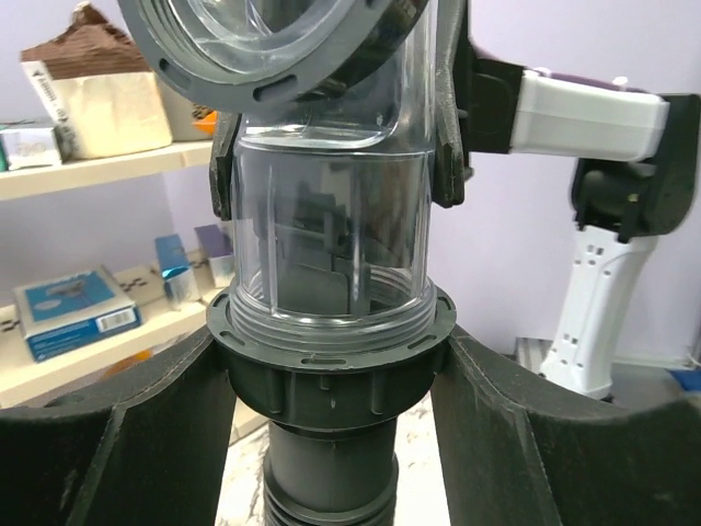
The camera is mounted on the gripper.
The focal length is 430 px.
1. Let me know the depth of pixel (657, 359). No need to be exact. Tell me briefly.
It's roughly 76 centimetres from the lens.
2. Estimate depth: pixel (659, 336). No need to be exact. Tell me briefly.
The depth is 75 centimetres.
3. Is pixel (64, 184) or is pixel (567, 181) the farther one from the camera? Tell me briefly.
Pixel (567, 181) is the farther one.
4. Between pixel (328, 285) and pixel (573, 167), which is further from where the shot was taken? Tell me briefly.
Pixel (573, 167), it's more distant.
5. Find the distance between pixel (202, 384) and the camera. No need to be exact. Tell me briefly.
Somewhere near 11 centimetres.
